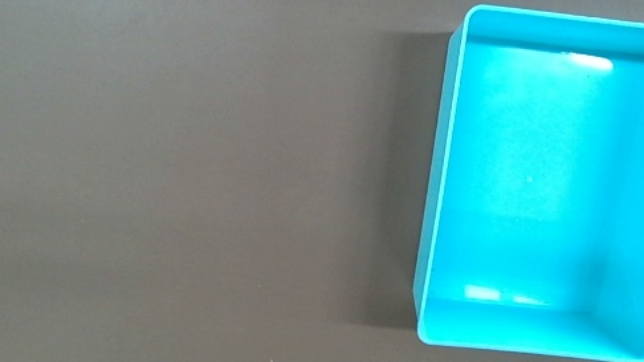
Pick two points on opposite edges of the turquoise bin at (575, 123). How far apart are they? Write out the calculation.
Actual span: about 31.1 cm
Edge pixels: (546, 352), (594, 19)
Apparent span = sqrt((594 - 546)^2 + (352 - 19)^2) = 336 px
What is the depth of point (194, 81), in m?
0.556
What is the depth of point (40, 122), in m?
0.566
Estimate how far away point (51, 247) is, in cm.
59.4
